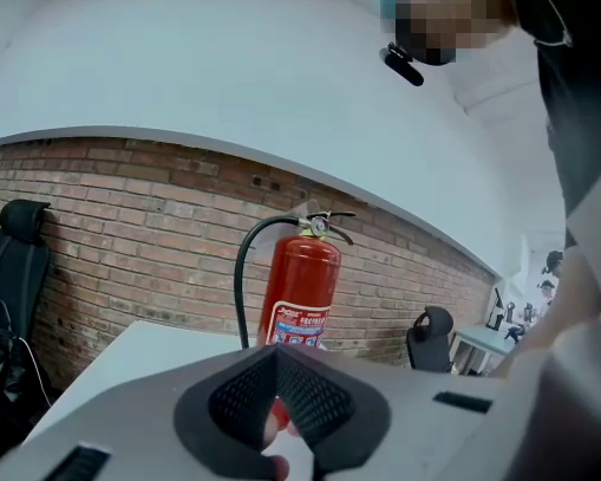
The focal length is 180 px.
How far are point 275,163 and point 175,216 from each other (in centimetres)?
41.6

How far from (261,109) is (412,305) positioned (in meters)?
1.307

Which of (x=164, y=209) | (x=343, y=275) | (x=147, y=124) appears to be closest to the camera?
(x=147, y=124)

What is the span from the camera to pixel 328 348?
80.3 centimetres

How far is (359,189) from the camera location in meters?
0.700

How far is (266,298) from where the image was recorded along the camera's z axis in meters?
0.304

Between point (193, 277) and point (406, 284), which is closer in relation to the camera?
point (193, 277)

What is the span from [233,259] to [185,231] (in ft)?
0.682

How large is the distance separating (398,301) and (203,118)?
126.7 centimetres

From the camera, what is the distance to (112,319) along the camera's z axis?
1.436 feet

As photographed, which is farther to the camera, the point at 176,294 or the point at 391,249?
the point at 391,249

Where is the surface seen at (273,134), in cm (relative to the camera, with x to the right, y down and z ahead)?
(-8.1, -35.3, 54.3)

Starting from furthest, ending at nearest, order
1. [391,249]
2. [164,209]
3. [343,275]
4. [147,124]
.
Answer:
[391,249]
[343,275]
[164,209]
[147,124]

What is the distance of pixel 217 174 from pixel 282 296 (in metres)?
0.557

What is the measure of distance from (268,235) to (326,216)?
118mm

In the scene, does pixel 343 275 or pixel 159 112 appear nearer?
pixel 159 112

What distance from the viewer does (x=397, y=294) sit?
0.973 m

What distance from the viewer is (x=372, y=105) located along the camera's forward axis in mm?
698

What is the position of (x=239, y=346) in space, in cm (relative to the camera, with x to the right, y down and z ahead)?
(-21.9, 39.4, 56.4)

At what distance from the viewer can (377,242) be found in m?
0.900

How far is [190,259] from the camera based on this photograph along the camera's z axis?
22.74 inches

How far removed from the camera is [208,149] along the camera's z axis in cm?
54.9

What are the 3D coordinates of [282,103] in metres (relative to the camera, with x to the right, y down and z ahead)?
(-0.048, -0.483, 0.549)
